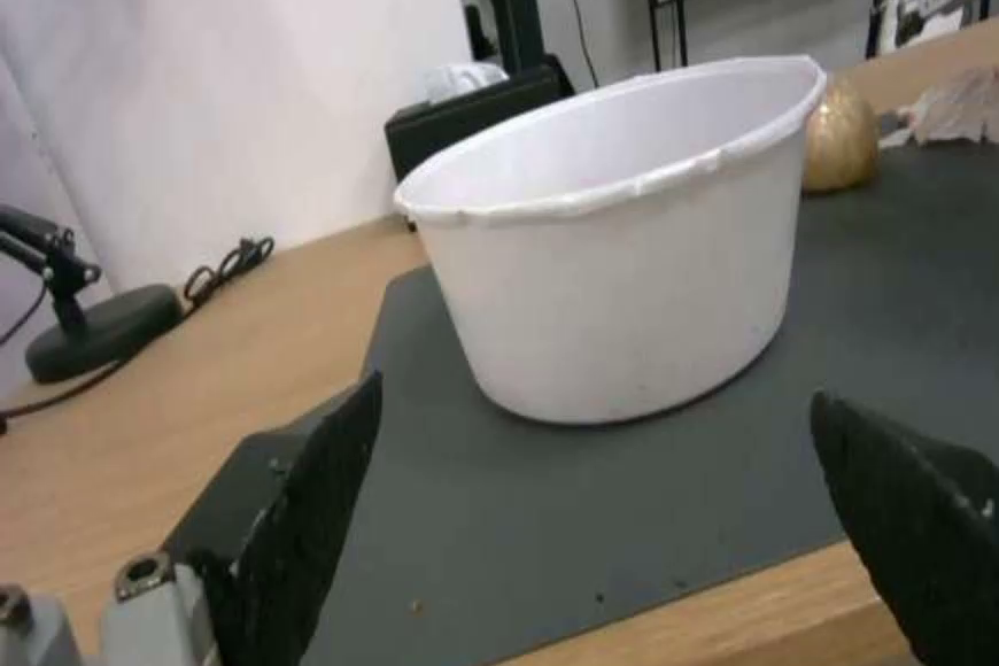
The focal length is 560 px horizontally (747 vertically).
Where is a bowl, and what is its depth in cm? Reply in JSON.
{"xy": [620, 292], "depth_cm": 22.9}
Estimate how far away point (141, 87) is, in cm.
68.3
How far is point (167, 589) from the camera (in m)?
0.072
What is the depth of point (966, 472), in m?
0.088
